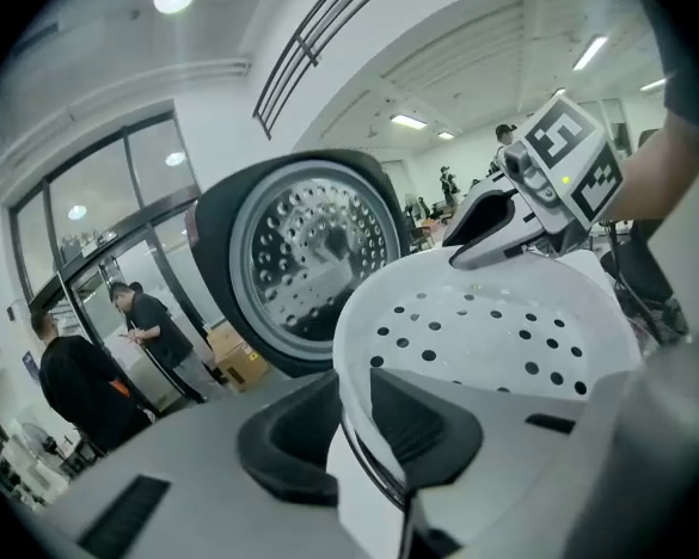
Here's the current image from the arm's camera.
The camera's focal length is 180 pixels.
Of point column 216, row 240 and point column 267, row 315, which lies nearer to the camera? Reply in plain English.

Point column 216, row 240 is closer to the camera.

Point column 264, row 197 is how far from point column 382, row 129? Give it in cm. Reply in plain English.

421.1cm or so.

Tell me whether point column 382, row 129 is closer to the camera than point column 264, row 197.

no

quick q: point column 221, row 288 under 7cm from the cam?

no

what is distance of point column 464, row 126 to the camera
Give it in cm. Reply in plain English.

The depth is 351.7cm.

